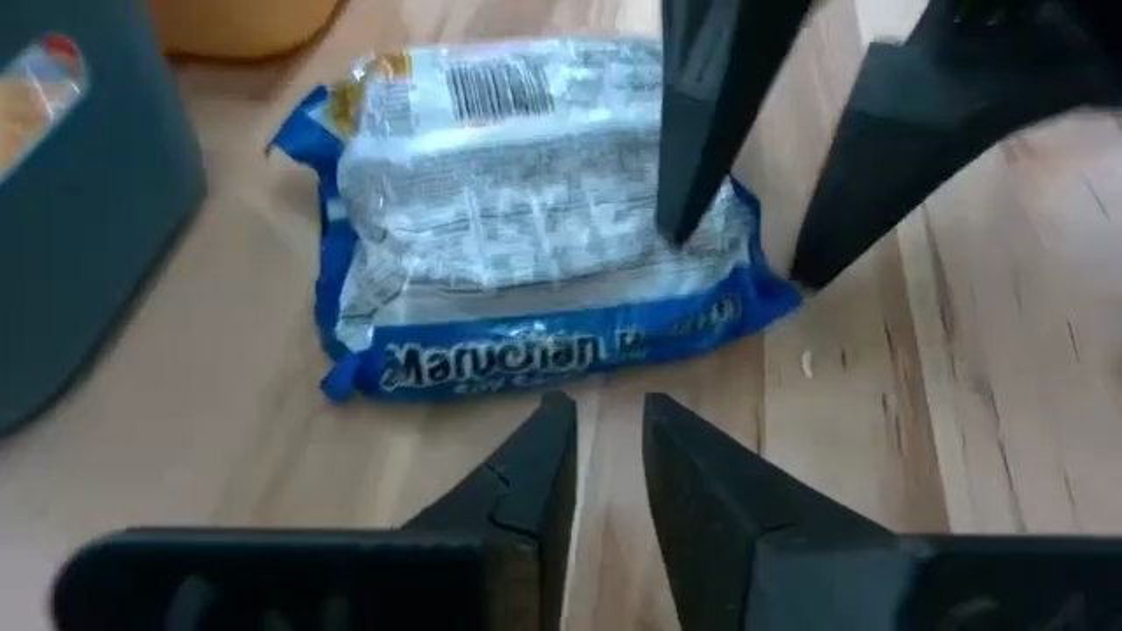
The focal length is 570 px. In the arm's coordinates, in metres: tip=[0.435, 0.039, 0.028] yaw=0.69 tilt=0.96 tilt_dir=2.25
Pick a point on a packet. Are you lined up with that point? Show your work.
Packet: pixel (509, 283)
Going straight down, the gripper lands at: (605, 482)
Offset right in the image ≈ -0.023 m
Offset up in the image ≈ 0.036 m
Image right, in the arm's axes = (cos(yaw), sin(yaw)) = (cos(0.69), sin(0.69)) = (0.771, 0.637)
Image up, in the arm's axes = (-sin(yaw), cos(yaw)) = (-0.637, 0.771)
Move = offset right × image right + offset up × image up = -0.023 × (0.771, 0.637) + 0.036 × (-0.637, 0.771) = (-0.041, 0.013) m
New position = tip + move = (0.435, 0.039) + (-0.041, 0.013) = (0.394, 0.052) m
Distance to move = √((-0.041)² + 0.013²) = 0.043 m
Lined up (within 0.02 m)? 0.043 ≥ 0.02, so no
